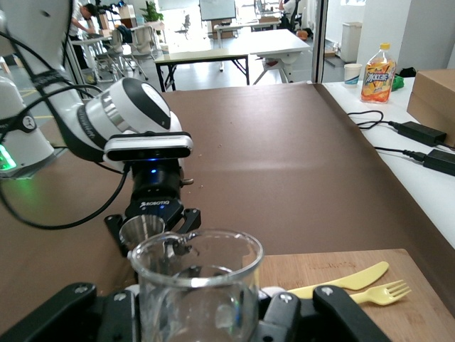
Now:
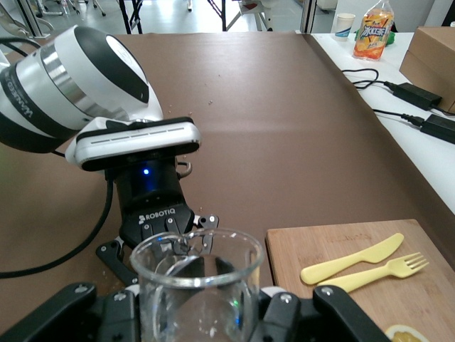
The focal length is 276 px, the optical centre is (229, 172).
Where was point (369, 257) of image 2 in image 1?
[350, 284]
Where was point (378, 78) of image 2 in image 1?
[383, 119]
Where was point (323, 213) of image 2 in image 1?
[312, 243]
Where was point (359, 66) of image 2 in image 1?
[365, 109]
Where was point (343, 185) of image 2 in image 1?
[336, 217]
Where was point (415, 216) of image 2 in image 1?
[406, 245]
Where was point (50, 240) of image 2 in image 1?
[63, 262]
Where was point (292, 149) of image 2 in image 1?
[289, 185]
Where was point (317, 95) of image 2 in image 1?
[320, 136]
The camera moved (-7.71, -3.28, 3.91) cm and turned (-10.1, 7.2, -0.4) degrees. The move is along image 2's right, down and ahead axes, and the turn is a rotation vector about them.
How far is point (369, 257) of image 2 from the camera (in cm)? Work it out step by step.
Match in image 1: (350, 284)
Lens distortion: small
With the camera's turn undone = (350, 284) rotated by (10.1, -7.2, 0.4) degrees = (305, 228)
Disparity in x = 305 - 369 = -64 px
Pixels from centre = 305 - 229 = 76 px
Depth = (focal length * move right - pixels from centre * move ahead) / disparity = (276 * (-7.71) - 76 * 3.91) / (-64) = (-2127.96 - 297.16) / (-64) = -2425.12 / (-64) = 37.9 cm
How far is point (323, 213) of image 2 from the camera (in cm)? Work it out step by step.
Match in image 1: (312, 243)
Lens distortion: small
With the camera's turn undone = (312, 243) rotated by (10.1, -7.2, 0.4) degrees = (273, 192)
Disparity in x = 273 - 323 = -50 px
Pixels from centre = 273 - 229 = 44 px
Depth = (focal length * move right - pixels from centre * move ahead) / disparity = (276 * (-7.71) - 44 * 3.91) / (-50) = (-2127.96 - 172.04) / (-50) = -2300 / (-50) = 46.0 cm
